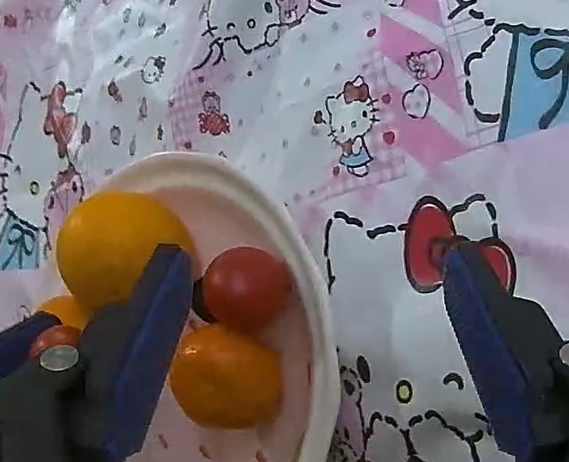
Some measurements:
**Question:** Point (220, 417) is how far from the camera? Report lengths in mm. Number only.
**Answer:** 195

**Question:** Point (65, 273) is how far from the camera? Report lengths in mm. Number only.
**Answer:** 228

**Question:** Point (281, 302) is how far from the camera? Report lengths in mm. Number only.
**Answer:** 196

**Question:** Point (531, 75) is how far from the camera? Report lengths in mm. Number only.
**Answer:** 159

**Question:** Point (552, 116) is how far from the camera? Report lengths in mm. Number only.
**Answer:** 153

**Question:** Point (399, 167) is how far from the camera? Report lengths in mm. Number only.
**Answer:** 187

